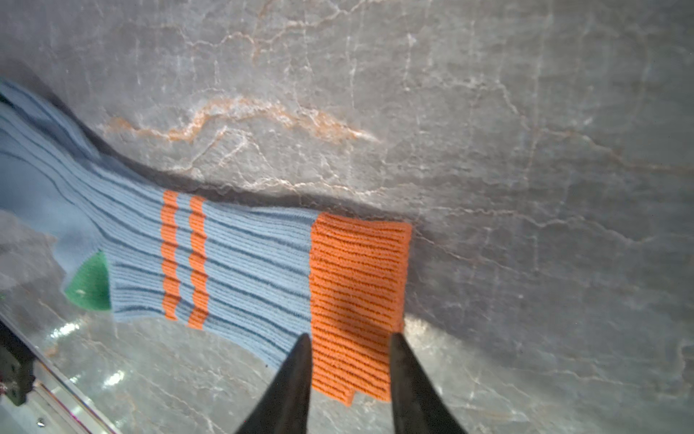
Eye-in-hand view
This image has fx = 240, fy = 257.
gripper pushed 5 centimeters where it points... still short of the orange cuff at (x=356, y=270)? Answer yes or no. no
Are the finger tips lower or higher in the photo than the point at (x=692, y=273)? lower
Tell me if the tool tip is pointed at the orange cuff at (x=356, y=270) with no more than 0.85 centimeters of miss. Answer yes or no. no
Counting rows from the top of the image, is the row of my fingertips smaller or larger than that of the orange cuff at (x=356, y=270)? larger
